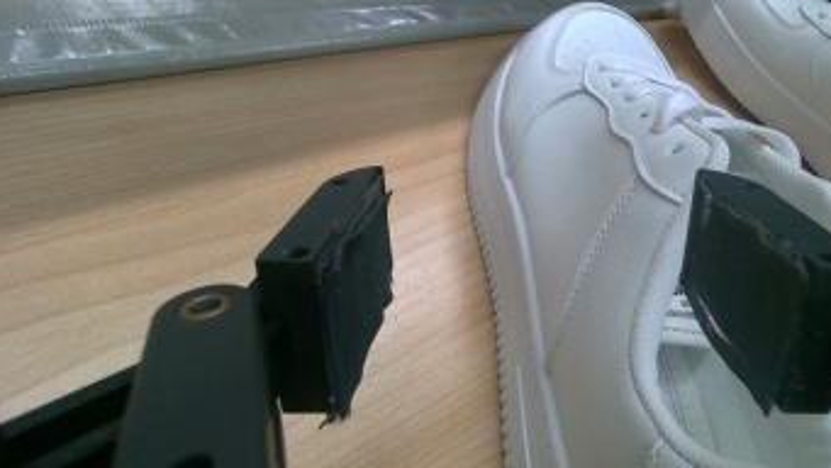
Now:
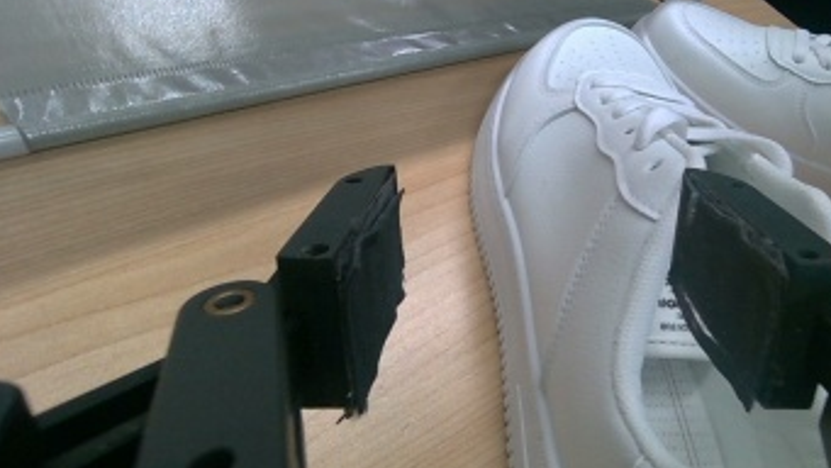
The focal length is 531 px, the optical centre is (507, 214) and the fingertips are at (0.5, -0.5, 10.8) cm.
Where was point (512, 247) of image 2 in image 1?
[515, 226]
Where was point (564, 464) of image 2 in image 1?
[571, 446]
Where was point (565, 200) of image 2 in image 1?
[575, 181]
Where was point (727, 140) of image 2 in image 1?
[735, 130]
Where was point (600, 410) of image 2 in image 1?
[616, 392]
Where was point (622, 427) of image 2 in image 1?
[640, 410]
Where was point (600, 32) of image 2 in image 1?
[604, 17]
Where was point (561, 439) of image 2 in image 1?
[568, 422]
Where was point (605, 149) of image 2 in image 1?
[620, 132]
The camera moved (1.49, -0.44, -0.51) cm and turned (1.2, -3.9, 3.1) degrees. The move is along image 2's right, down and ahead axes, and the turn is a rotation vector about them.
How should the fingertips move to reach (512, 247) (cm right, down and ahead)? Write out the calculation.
Match in image 1: (515, 226)
Lens distortion: small
Corrected for the turn = (515, 226) rotated by (-1.2, 3.9, -3.1) degrees = (552, 236)
Disparity in x = 552 - 512 = 40 px
Pixels from centre = 552 - 507 = 45 px
Depth = (focal length * move right - pixels from centre * move ahead) / disparity = (531 * 1.49 - 45 * (-0.51)) / 40 = (791.19 - (-22.95)) / 40 = 814.14 / 40 = 20.4 cm
Right of the camera = (x - centre x) * depth / focal length = (512 - 507) * 20.4 / 531 = 0.2 cm
Down from the camera = (y - centre y) * depth / focal length = (247 - 214) * 20.4 / 531 = 1.3 cm
From the fingertips = (right, down, depth) - fingertips = (0.2, 1.3, 20.4) - (0.5, -0.5, 10.8) = (-0.3, 1.8, 9.6) cm
Between the fingers? no
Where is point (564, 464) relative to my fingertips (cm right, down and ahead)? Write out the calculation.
Match in image 1: (571, 446)
Lens distortion: small
Corrected for the turn = (571, 446) rotated by (-1.2, 3.9, -3.1) degrees = (622, 457)
Disparity in x = 622 - 564 = 58 px
Pixels from centre = 622 - 507 = 115 px
Depth = (focal length * move right - pixels from centre * move ahead) / disparity = (531 * 1.49 - 115 * (-0.51)) / 58 = (791.19 - (-58.65)) / 58 = 849.84 / 58 = 14.7 cm
Right of the camera = (x - centre x) * depth / focal length = (564 - 507) * 14.7 / 531 = 1.6 cm
Down from the camera = (y - centre y) * depth / focal length = (464 - 214) * 14.7 / 531 = 6.9 cm
From the fingertips = (right, down, depth) - fingertips = (1.6, 6.9, 14.7) - (0.5, -0.5, 10.8) = (1.1, 7.4, 3.9) cm
Between the fingers? no
